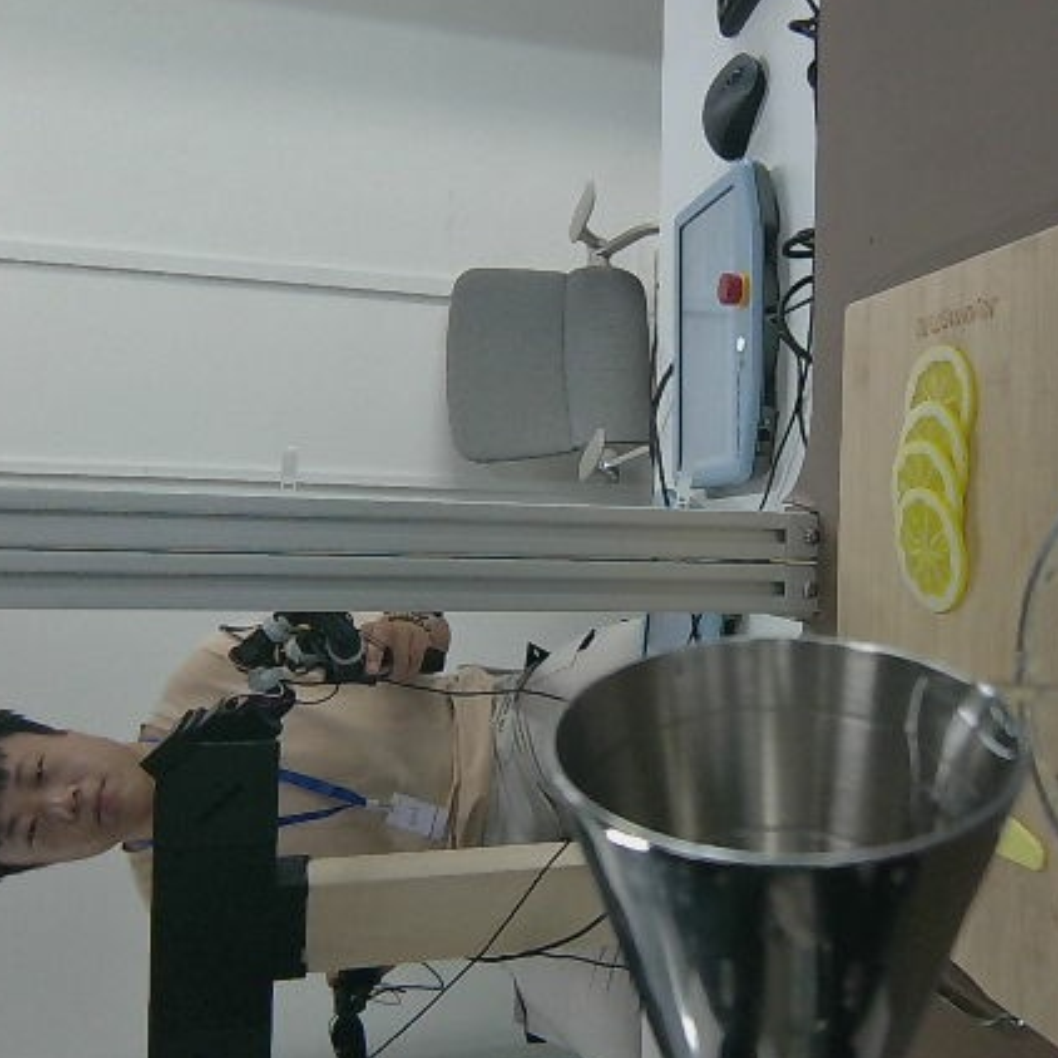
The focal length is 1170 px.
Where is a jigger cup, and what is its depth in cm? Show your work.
Pixel: (770, 906)
Edges: (597, 876), (981, 876)
Span in the image = 981 - 597 = 384 px
Physical span ≈ 6.1 cm
Distance = focal length · physical span / span in the image = 1170 · 6.1 / 384 = 18.6 cm
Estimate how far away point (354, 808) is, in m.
1.69
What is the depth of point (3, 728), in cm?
152.1
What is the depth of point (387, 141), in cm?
255.9
